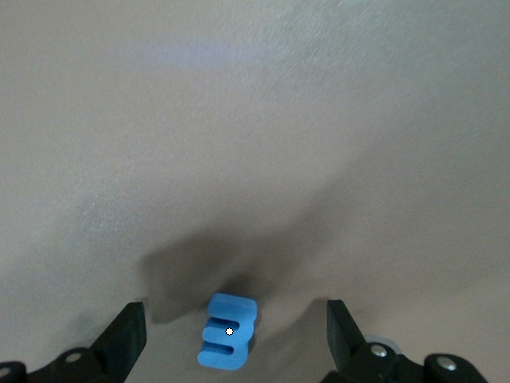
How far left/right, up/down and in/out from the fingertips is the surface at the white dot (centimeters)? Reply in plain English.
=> Along the gripper's own axes, the surface at the white dot is offset from the fingertips by 0.2 centimetres to the left, 0.6 centimetres down and 1.5 centimetres back.
